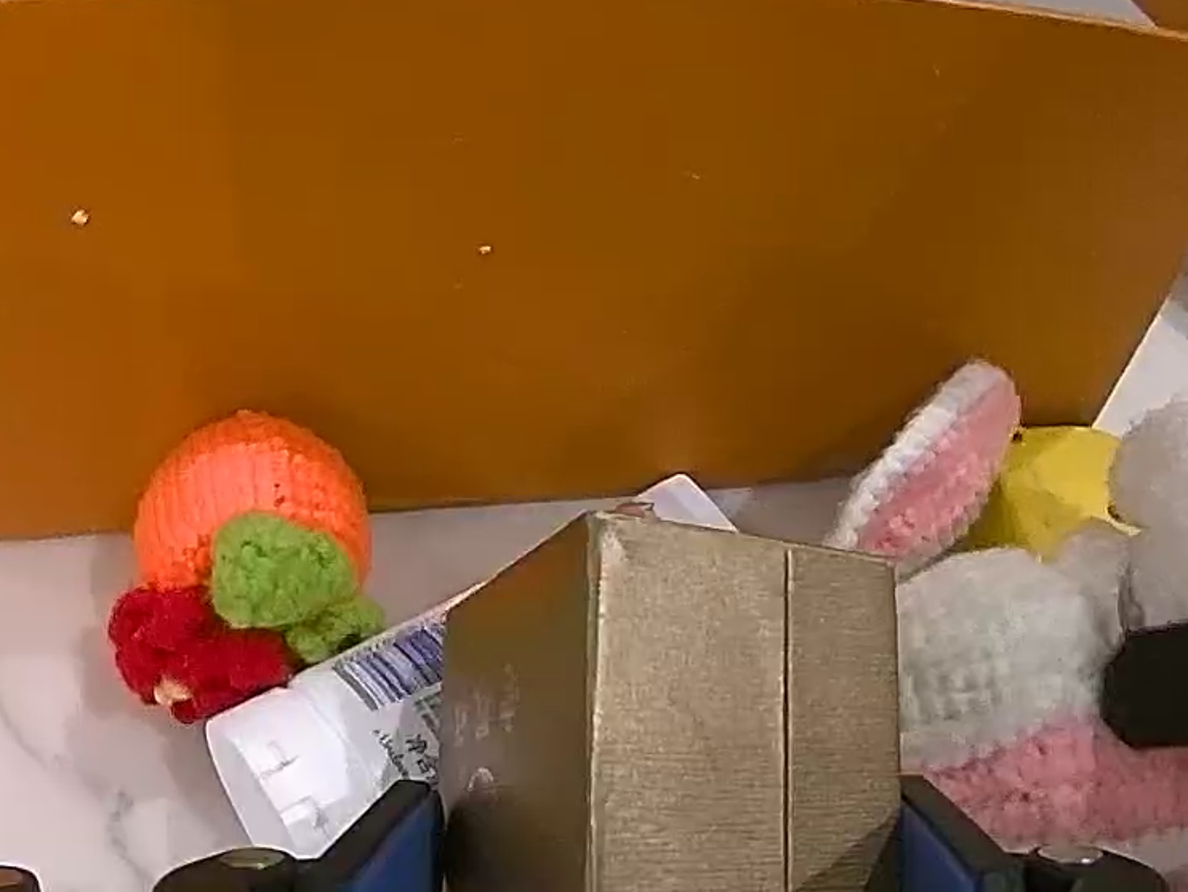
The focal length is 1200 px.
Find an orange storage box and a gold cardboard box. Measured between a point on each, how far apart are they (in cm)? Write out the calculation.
Orange storage box: at (573, 216), depth ~ 18.9 cm
Gold cardboard box: at (671, 708), depth ~ 12.3 cm
Difference in the image plane ~ 7.0 cm
Depth difference = 18.9 - 12.3 = 6.6 cm
Straight-line distance = sqrt(difference in the image plane**2 + depth difference**2) = sqrt(7.0**2 + 6.6**2) = 9.6 cm
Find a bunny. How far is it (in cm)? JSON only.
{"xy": [1009, 636], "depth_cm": 17.6}
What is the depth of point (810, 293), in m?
0.216
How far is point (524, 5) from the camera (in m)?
0.156
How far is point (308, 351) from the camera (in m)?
0.197
